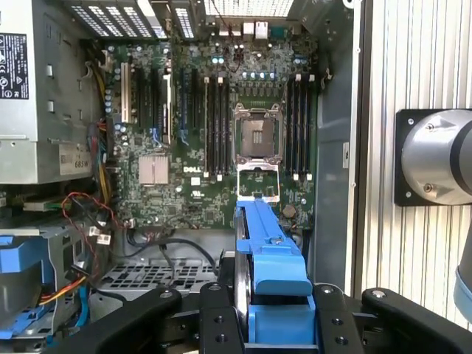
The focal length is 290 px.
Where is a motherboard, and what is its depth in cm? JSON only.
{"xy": [214, 125], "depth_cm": 45.5}
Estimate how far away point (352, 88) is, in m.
0.313
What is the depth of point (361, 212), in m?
0.315
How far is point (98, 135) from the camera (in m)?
0.388
